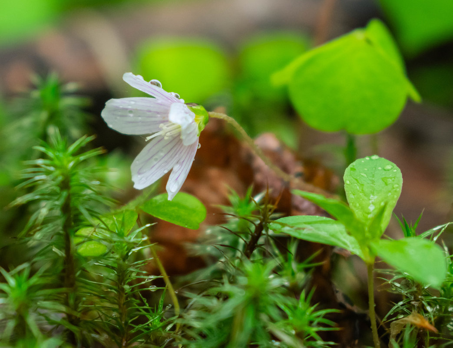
How far off is the curved flower stem @ x=266, y=160 from whoever took this picture?
8.9 centimetres.

If I'm looking through this camera, how far away is the hairy plant stem @ x=69, y=256?
7.2 centimetres.

Tell me how far it is between the curved flower stem @ x=266, y=160 and the green leaf @ x=350, y=83.
2.2 centimetres.

Taking the spot at pixel x=257, y=283 as the closer one, how much farther is the spot at pixel x=438, y=168?
7.5 centimetres.

Compute the depth of the green leaf @ x=350, y=83 in camera coordinates.
9.8 centimetres.

Quick one: depth of the spot at pixel x=388, y=108?
9.6 centimetres.

